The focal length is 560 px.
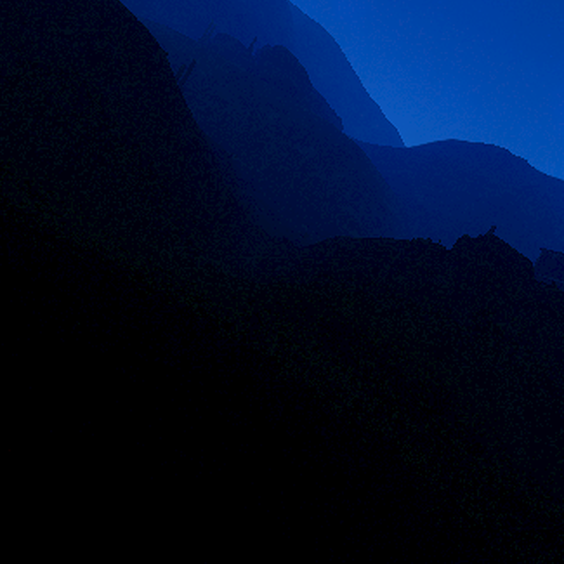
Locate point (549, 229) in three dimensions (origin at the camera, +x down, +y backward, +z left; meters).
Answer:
(-7.36, -78.61, -36.73)

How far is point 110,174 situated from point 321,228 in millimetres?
33147

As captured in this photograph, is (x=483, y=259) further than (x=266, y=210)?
No

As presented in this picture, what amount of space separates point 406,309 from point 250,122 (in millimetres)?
39765

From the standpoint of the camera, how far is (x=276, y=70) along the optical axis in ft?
218

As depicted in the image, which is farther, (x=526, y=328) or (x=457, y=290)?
(x=457, y=290)

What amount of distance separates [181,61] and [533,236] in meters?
51.1

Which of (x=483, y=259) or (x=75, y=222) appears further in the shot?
(x=483, y=259)

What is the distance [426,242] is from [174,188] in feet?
50.2

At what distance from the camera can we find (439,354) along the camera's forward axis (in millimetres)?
22239

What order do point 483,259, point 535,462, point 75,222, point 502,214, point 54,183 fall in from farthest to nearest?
point 502,214
point 483,259
point 54,183
point 535,462
point 75,222

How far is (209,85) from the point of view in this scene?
59819mm

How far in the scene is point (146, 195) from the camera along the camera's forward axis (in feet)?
84.3

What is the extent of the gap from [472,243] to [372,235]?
92.3ft

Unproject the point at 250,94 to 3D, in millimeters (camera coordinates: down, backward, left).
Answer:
(-20848, -60887, 3543)

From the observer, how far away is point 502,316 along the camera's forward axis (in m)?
25.3

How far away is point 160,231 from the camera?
1016 inches

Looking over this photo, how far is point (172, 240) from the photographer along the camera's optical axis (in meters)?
26.3

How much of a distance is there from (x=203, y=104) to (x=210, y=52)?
9219 mm

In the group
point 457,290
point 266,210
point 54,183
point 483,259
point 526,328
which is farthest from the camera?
point 266,210

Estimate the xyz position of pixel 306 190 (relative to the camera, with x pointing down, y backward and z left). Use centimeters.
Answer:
(-968, -5776, -243)

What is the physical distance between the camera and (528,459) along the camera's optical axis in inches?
781

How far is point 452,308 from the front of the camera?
25567 millimetres
